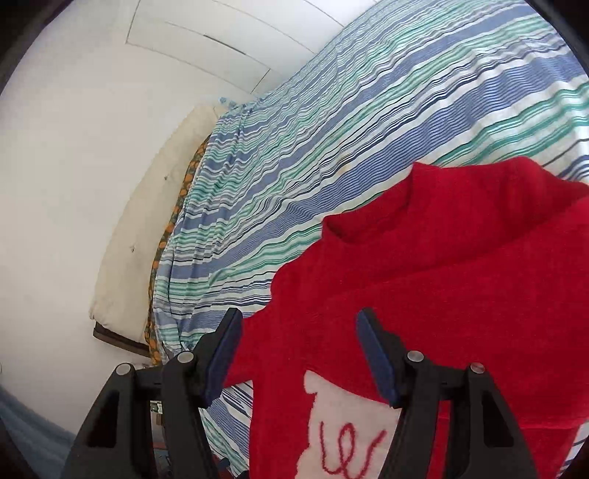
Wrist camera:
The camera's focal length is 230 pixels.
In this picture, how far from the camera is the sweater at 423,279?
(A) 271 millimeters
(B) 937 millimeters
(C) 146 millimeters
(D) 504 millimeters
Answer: C
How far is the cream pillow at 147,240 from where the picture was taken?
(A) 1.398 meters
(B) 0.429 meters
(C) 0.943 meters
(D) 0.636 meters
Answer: C
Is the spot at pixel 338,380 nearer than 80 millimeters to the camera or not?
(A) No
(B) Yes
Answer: A
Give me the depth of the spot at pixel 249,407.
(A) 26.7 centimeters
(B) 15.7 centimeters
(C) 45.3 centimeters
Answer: A
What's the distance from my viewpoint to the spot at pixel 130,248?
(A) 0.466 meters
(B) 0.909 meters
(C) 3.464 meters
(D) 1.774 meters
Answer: B
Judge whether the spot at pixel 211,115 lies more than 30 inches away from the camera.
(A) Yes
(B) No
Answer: A
